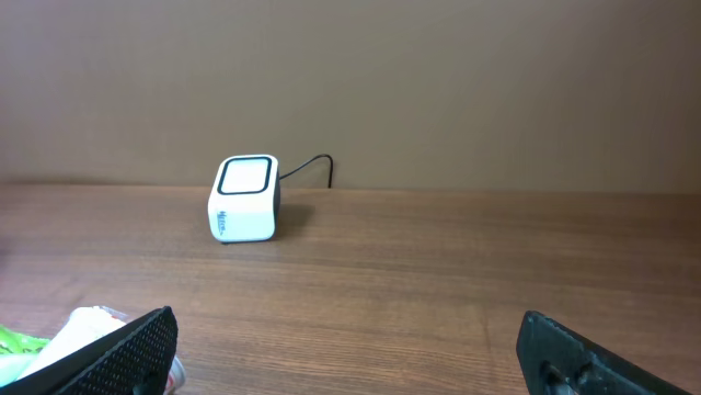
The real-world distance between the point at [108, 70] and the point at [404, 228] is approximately 57.4 cm.
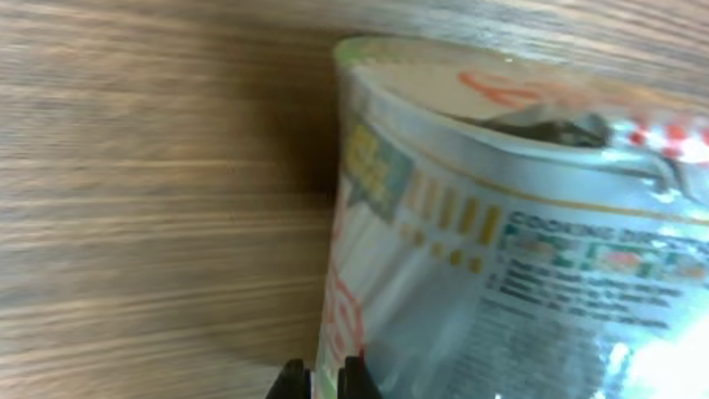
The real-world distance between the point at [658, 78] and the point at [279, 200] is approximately 14.5 cm.
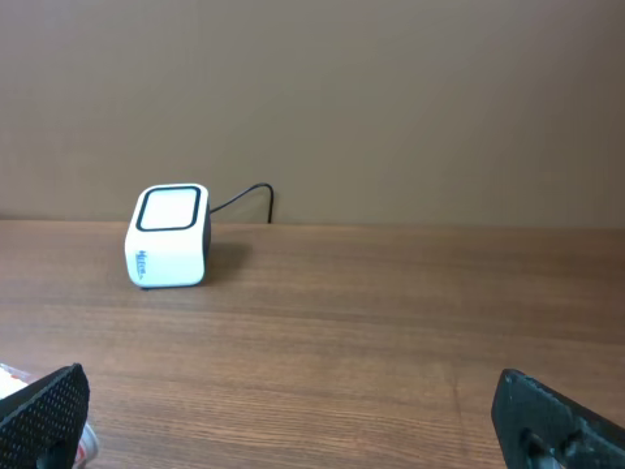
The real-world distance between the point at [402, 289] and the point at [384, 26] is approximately 31.6 cm.
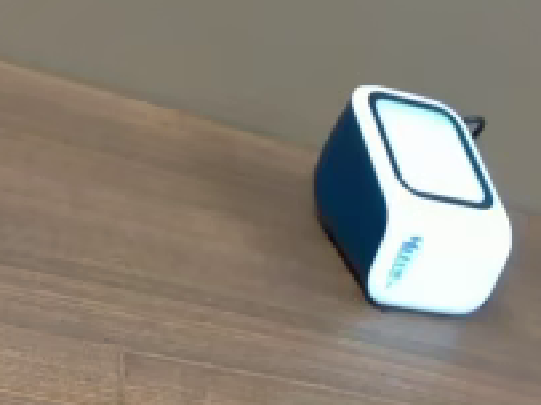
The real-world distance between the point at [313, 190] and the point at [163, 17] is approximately 16.0 cm.
